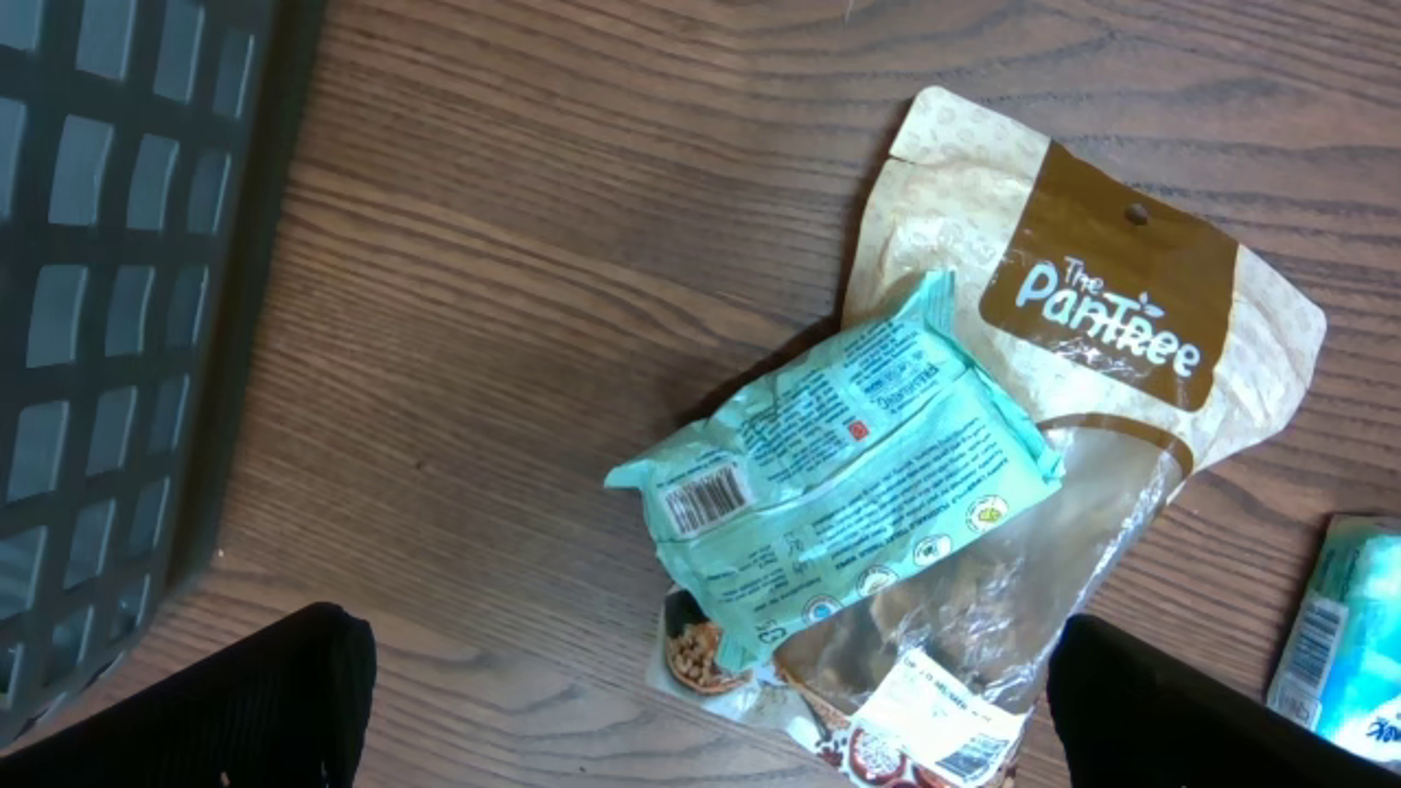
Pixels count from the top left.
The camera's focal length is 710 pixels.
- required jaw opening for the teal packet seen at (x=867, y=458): 7 centimeters
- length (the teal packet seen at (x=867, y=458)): 11 centimeters
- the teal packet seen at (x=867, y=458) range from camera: 21 centimeters
